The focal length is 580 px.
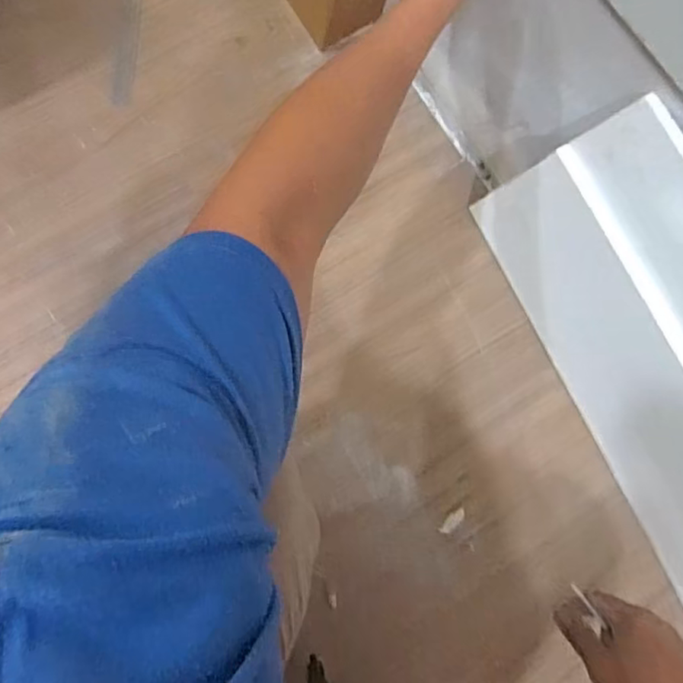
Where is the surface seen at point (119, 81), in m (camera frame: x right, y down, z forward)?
(-0.285, -0.335, 0.662)

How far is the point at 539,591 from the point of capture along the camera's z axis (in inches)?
28.49

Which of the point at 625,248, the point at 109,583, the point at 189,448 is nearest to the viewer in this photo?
the point at 109,583

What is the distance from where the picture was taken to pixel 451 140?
73.7cm

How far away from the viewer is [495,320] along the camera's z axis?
28.57 inches

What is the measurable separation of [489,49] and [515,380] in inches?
14.55

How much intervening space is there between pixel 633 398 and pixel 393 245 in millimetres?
286

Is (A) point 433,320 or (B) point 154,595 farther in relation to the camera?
(A) point 433,320

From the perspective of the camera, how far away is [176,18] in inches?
26.45

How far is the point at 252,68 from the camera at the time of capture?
2.249 ft

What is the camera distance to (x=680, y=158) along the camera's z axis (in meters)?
0.488

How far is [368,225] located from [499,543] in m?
0.376

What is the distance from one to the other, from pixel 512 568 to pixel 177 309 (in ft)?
1.887

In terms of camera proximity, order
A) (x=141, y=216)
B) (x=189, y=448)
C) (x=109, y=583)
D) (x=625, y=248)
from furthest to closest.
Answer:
(x=141, y=216) → (x=625, y=248) → (x=189, y=448) → (x=109, y=583)

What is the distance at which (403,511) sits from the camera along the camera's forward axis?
70.6 centimetres

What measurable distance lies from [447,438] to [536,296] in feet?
0.622

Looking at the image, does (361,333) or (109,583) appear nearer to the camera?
(109,583)

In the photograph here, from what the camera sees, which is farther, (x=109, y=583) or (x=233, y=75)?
(x=233, y=75)

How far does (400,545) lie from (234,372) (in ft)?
1.638

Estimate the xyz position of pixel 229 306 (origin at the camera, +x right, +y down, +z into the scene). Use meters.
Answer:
(-0.054, -0.018, 0.269)

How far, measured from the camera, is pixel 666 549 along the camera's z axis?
0.741 metres

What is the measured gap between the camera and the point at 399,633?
27.42 inches

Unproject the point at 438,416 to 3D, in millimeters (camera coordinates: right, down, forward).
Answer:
(102, 73, 715)
